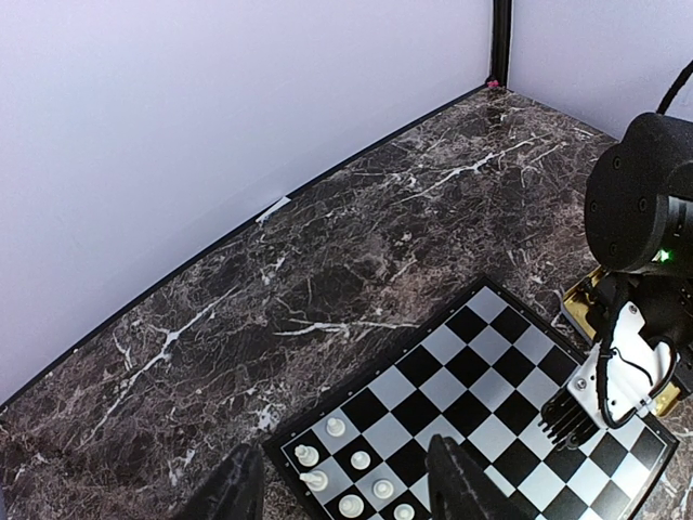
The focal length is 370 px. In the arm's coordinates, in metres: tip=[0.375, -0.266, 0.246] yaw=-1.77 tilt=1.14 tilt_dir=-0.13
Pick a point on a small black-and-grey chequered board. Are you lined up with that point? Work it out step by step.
Small black-and-grey chequered board: pixel (472, 379)
Where the gripper would land, going straight down: (385, 504)
Offset right in the picture ≈ 0.085 m
Offset up in the picture ≈ 0.101 m
Picture right, in the arm's axes = (cos(yaw), sin(yaw)) = (cos(-1.77), sin(-1.77)) = (-0.198, -0.980)
Picture up, in the arm's axes = (-sin(yaw), cos(yaw)) = (0.980, -0.198)
Move = offset right × picture right + offset up × picture up = 0.085 × (-0.198, -0.980) + 0.101 × (0.980, -0.198) = (0.082, -0.103) m
Goal = tip + move = (0.375, -0.266) + (0.082, -0.103) = (0.457, -0.369) m
Length of the move = √(0.082² + (-0.103)²) = 0.132 m
Lined up (within 0.02 m)? 0.132 ≥ 0.02, so no
